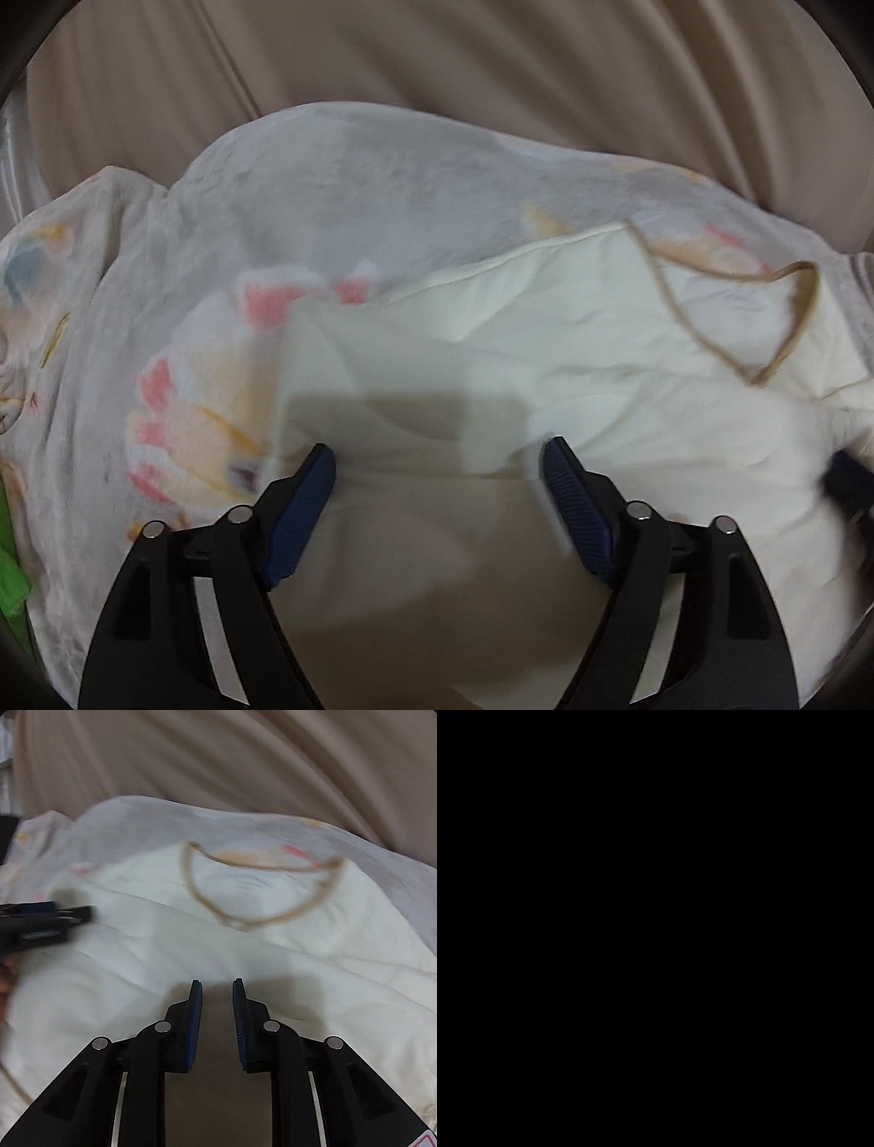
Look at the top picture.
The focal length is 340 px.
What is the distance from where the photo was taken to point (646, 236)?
0.636 feet

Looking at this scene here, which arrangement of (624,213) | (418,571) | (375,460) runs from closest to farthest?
1. (418,571)
2. (375,460)
3. (624,213)

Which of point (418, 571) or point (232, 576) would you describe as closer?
point (232, 576)

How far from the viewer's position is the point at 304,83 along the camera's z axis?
0.228 metres

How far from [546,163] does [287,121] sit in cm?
24.1

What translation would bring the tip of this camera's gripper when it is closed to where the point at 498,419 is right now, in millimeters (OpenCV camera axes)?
(26, -10, 2)

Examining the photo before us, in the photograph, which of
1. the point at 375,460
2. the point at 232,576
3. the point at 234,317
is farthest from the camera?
the point at 234,317

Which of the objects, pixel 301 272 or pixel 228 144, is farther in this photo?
pixel 228 144

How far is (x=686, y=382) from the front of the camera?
0.139m

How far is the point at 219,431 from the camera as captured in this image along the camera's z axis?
0.483ft

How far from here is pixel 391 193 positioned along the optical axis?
0.747ft

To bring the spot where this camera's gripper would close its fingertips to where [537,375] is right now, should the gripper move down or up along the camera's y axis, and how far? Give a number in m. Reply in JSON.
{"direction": "up", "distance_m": 0.027}

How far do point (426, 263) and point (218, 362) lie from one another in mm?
138

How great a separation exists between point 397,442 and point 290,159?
24.2cm

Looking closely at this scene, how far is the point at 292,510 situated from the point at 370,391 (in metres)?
0.064

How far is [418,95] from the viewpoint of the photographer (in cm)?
24.3

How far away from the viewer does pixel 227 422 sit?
150mm

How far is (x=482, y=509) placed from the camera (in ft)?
0.380

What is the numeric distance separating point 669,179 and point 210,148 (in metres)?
0.481

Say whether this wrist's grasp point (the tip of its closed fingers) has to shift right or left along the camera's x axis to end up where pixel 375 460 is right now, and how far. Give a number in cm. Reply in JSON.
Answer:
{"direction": "left", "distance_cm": 2.4}

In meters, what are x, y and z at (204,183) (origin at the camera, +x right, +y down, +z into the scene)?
(-0.215, -0.161, 0.225)

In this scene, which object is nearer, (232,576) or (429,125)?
(232,576)

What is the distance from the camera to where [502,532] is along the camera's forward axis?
11.0 cm

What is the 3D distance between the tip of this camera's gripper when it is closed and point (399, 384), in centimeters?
2.8

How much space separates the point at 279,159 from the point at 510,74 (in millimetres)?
211

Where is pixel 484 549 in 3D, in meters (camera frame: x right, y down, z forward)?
(0.017, 0.069, 0.107)

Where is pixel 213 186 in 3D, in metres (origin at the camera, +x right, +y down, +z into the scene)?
(-0.198, -0.152, 0.222)
